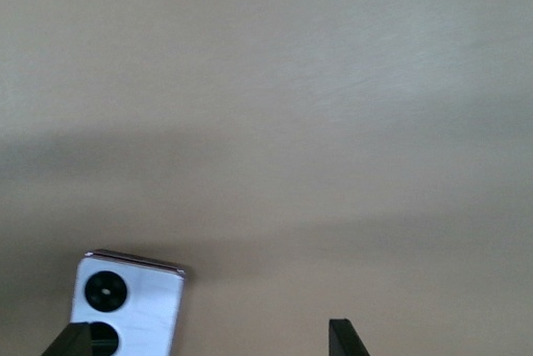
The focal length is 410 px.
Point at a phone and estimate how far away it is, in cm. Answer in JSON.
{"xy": [131, 313], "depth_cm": 29.2}
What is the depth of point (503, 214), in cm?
30.7
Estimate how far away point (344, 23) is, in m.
0.28
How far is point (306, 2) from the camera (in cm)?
27.5
